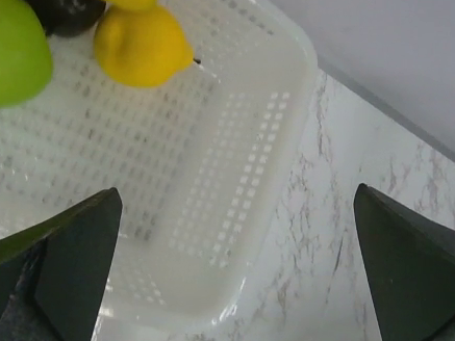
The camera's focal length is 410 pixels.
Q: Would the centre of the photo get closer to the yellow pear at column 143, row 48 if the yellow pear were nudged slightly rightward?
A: Yes
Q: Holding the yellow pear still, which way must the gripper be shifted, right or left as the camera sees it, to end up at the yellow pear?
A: Left
